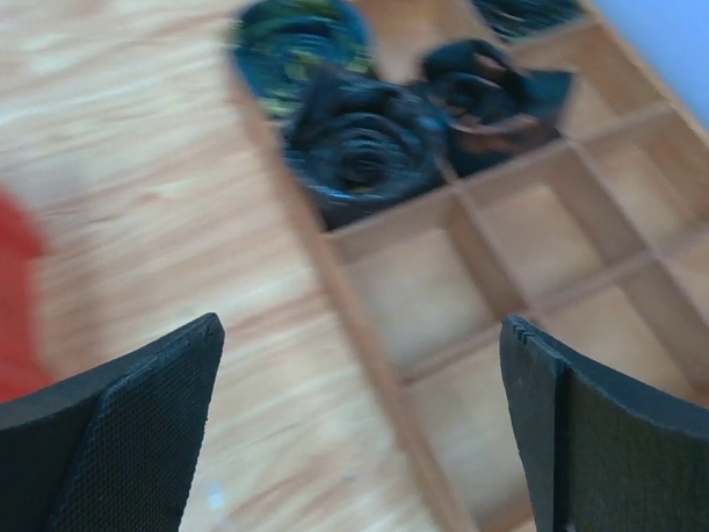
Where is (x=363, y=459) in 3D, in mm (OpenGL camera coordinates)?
(6, -106, -274)

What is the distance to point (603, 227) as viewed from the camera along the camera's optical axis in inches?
12.03

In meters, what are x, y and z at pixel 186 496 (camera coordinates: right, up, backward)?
(-0.041, -0.057, -0.125)

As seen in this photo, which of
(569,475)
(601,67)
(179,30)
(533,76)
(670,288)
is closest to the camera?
(569,475)

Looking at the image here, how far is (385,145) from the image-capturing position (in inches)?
12.22

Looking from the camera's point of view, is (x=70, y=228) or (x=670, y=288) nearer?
(x=670, y=288)

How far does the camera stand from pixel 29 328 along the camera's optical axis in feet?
0.96

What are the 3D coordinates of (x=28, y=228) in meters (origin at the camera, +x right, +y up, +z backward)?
(-0.191, 0.022, -0.302)

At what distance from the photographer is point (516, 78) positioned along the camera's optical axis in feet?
0.99

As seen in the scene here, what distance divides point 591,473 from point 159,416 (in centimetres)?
8.6

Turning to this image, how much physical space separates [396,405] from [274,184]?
0.18 m

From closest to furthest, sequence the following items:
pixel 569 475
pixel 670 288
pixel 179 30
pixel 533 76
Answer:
pixel 569 475
pixel 670 288
pixel 533 76
pixel 179 30

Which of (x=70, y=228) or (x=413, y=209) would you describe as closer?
(x=413, y=209)

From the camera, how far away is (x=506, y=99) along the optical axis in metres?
0.30

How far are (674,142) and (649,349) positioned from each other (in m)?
0.14

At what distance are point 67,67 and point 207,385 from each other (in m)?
0.35

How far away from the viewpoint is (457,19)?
1.189 ft

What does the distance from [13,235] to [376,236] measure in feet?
0.67

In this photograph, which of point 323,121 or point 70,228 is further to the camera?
point 70,228

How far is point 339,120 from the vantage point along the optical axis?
30.3cm

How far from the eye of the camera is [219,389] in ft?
0.95

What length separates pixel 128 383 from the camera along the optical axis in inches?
3.76

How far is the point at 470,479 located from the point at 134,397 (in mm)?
220
